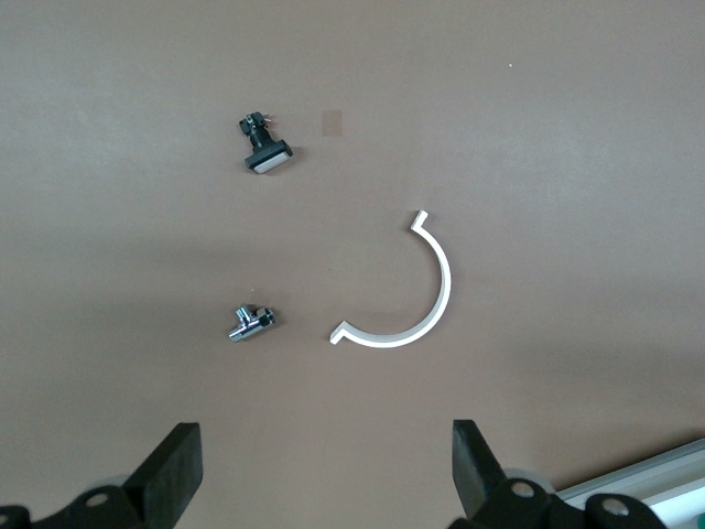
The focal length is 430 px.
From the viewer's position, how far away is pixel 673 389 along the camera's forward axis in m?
0.547

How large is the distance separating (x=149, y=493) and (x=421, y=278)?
438 millimetres

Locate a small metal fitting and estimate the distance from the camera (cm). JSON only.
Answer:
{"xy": [251, 323], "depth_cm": 52.1}

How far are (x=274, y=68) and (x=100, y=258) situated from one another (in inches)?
12.40

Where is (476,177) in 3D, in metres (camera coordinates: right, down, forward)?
(0.143, -0.109, 0.507)

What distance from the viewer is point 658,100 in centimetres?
48.9

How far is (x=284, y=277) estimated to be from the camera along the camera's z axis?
0.530 m

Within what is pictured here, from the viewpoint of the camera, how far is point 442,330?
539mm

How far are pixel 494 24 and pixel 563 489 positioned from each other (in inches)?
23.48

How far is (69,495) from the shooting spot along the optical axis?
585mm

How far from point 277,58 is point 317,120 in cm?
8.2

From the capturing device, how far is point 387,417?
1.837 feet

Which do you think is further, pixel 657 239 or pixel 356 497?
pixel 356 497

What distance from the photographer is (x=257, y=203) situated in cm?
51.5

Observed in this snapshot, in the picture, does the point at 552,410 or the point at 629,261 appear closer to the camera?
the point at 629,261

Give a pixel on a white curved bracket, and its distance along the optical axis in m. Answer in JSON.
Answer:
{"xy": [443, 290], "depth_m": 0.515}

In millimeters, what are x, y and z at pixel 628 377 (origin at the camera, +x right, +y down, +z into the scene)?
(351, 139, 546)

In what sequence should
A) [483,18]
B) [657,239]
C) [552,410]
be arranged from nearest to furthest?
[483,18] < [657,239] < [552,410]

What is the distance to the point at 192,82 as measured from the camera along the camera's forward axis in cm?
49.2
